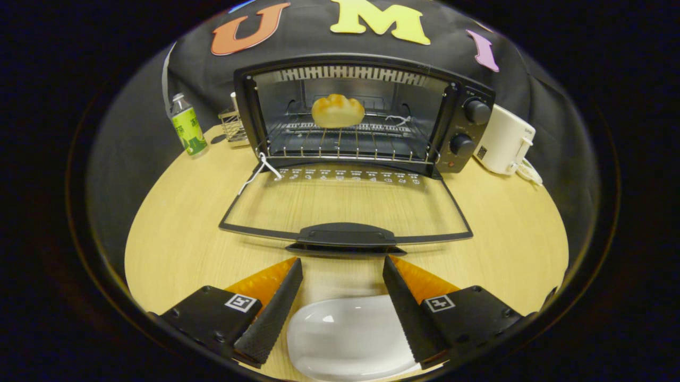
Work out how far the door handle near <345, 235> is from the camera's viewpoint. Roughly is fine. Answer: The door handle near <345, 235> sits about 0.13 m away.
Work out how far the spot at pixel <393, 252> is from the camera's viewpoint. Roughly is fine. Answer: The spot at pixel <393, 252> sits about 0.14 m away.
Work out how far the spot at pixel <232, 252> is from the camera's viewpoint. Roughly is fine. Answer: The spot at pixel <232, 252> sits about 0.16 m away.
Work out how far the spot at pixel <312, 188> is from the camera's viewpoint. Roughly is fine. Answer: The spot at pixel <312, 188> sits about 0.24 m away.
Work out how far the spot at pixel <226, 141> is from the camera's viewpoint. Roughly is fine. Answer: The spot at pixel <226, 141> sits about 0.35 m away.
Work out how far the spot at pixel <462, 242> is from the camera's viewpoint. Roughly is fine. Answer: The spot at pixel <462, 242> sits about 0.18 m away.
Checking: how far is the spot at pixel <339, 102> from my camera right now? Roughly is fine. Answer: Estimated at 0.20 m.
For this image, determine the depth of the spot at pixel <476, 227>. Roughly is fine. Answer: 0.19 m or so.
